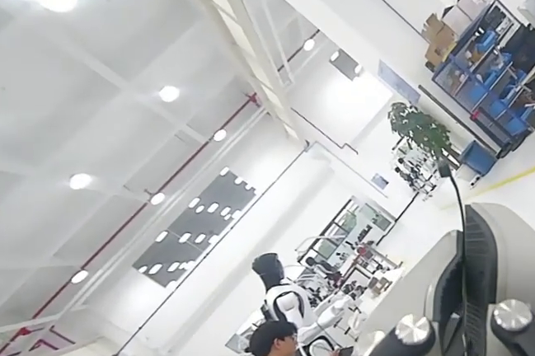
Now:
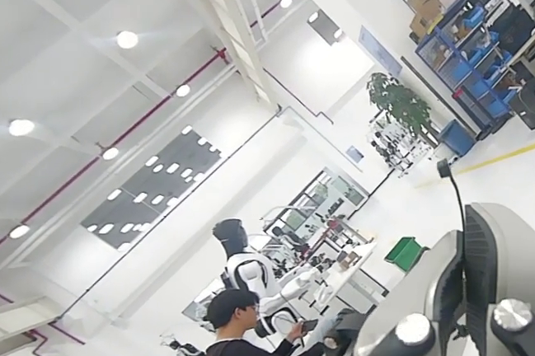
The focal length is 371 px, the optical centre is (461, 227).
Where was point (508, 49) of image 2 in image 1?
[521, 67]
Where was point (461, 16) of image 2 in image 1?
[473, 42]
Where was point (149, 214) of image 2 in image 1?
[193, 253]
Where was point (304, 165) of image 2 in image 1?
[333, 195]
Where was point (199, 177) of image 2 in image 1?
[237, 214]
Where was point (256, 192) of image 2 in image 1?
[290, 225]
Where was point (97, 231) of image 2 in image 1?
[147, 271]
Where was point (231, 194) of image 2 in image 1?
[266, 229]
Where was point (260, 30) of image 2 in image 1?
[286, 73]
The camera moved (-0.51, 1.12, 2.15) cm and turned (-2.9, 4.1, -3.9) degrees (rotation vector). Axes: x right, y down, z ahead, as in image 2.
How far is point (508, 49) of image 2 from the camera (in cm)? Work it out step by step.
In image 1: (521, 67)
Lens distortion: small
With the camera's turn undone = (521, 67) rotated by (2.9, -4.1, 3.9) degrees = (507, 50)
Shift in x = 507 − 508 = -1 px, too small to triangulate
Depth by eye ≈ 453.1 cm
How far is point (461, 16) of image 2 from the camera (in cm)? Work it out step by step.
In image 1: (473, 42)
Lens distortion: small
With the camera's turn undone = (473, 42) rotated by (2.9, -4.1, 3.9) degrees = (460, 19)
Shift in y = 19 − 16 = 3 px, too small to triangulate
Depth by eye ≈ 476.7 cm
